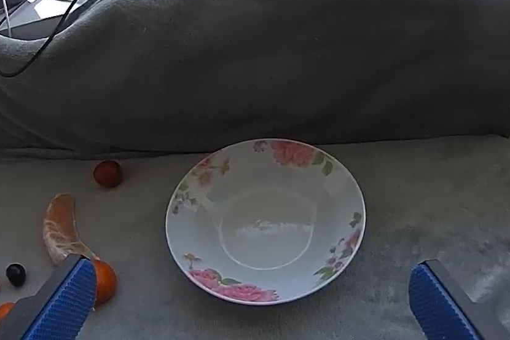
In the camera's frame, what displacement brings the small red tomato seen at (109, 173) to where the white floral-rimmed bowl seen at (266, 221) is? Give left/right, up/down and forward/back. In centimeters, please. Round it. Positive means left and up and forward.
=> (-17, -4, -4)
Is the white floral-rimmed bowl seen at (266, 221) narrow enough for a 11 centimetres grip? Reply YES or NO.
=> NO
